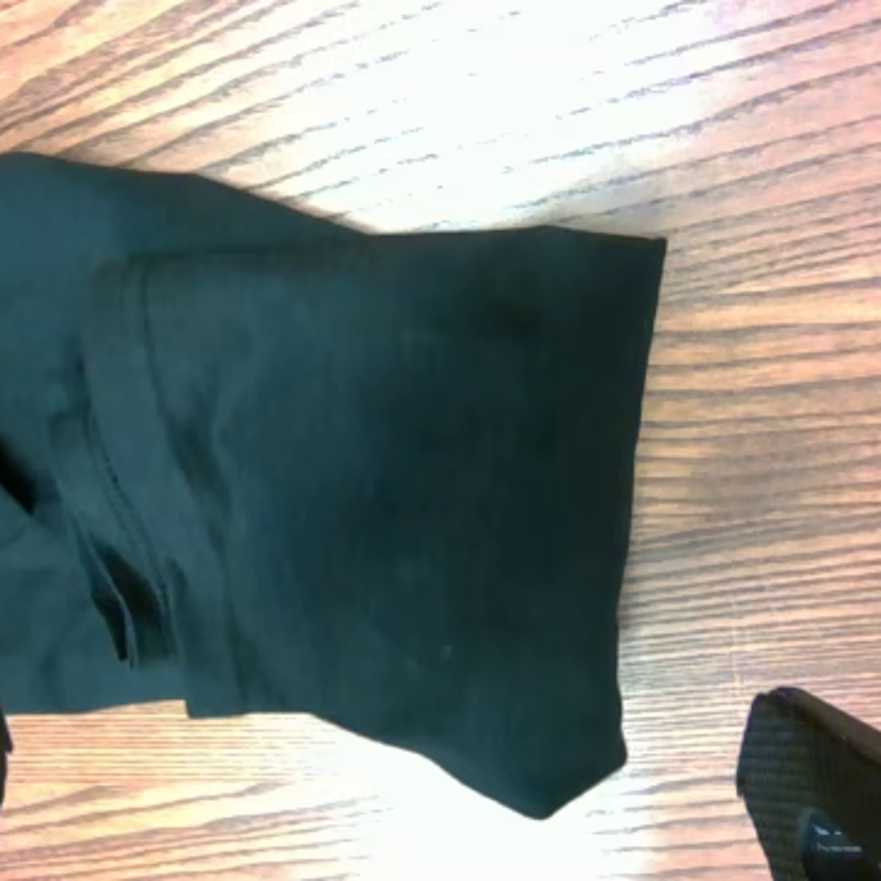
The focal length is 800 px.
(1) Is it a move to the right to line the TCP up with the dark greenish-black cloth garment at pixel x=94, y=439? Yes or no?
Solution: no
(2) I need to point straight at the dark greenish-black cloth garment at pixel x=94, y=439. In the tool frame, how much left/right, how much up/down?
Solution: 0.085 meters left, 0.029 meters down
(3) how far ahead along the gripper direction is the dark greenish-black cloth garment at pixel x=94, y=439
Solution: approximately 0.145 meters
